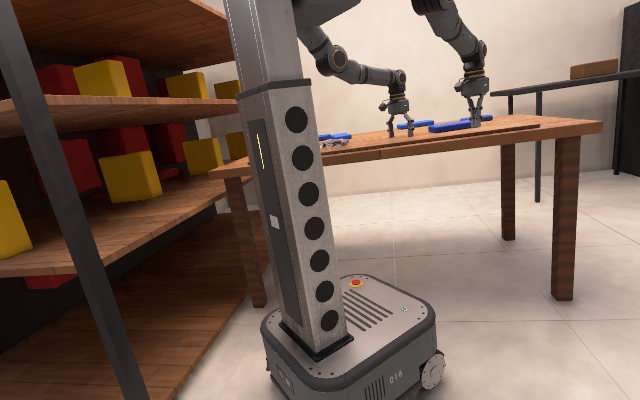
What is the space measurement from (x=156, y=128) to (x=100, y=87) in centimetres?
101.9

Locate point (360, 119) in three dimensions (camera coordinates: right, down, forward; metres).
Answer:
(0.394, -0.782, 3.183)

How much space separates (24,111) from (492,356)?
1.480 meters

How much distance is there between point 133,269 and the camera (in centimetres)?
221.6

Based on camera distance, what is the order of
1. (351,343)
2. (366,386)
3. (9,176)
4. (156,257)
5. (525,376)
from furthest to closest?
(156,257), (9,176), (525,376), (351,343), (366,386)

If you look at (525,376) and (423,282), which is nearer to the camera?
(525,376)

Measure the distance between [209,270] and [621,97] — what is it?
332.9cm

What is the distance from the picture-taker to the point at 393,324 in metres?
0.946

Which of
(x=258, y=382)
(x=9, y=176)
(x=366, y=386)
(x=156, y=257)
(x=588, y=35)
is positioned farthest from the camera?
(x=588, y=35)

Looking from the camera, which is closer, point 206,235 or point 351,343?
point 351,343

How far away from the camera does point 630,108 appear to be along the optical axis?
2.606 meters

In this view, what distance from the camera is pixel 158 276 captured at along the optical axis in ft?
6.690

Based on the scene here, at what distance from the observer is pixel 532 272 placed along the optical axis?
1.536 meters

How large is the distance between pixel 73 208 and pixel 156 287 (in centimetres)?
122.1

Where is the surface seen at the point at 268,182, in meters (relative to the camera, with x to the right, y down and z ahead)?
(-0.128, -0.043, 0.812)

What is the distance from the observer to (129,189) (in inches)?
65.30

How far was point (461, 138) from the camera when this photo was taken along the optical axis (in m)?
1.178

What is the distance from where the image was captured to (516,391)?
956mm

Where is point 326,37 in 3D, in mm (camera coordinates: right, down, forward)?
(21, -530, 1068)

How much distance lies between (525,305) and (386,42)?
2.476 m

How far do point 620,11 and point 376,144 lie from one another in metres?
2.820

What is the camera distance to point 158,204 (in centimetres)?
150.6

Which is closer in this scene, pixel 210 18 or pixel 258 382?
pixel 258 382
